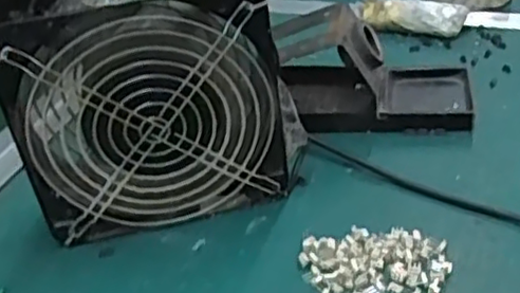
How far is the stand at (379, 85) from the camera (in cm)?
51.8
